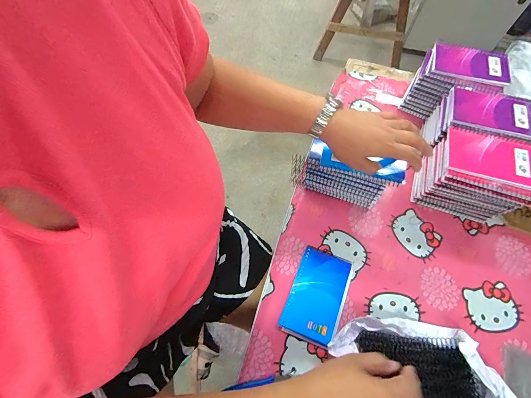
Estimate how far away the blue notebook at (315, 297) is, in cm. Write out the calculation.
Endpoints: (332, 255), (301, 338)
Real size ~ 14.5 cm
Apparent size = sqrt((332 - 301)**2 + (338 - 255)**2) = 89 px
Focal length ~ 270 px
Distance from the camera = focal length * real size / apparent size = 270 * 14.5 / 89 = 44.0 cm
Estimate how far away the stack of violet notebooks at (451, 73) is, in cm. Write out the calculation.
Endpoints: (399, 109), (509, 67)
Real size ~ 23.8 cm
Apparent size = sqrt((509 - 399)**2 + (109 - 67)**2) = 118 px
Distance from the camera = focal length * real size / apparent size = 270 * 23.8 / 118 = 54.5 cm
